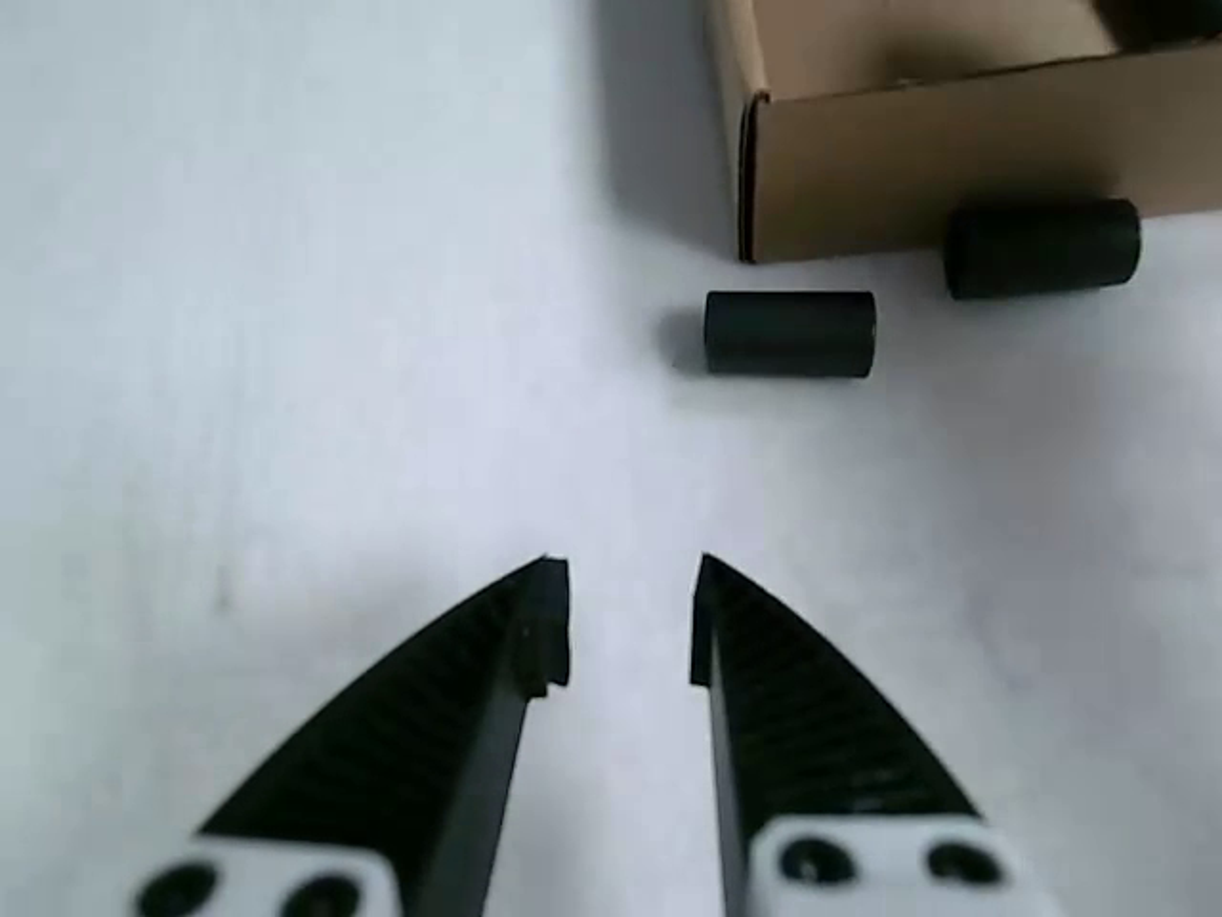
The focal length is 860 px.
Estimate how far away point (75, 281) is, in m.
0.221
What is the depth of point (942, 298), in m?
0.192
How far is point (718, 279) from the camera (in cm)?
20.1
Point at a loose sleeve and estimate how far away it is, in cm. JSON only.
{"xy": [791, 333], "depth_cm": 17.9}
